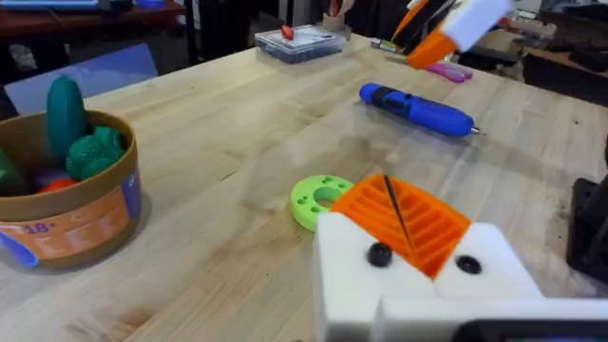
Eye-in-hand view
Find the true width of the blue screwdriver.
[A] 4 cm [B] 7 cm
A
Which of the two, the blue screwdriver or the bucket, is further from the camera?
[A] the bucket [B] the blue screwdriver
B
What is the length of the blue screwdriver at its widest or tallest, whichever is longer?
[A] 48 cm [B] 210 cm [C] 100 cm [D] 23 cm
D
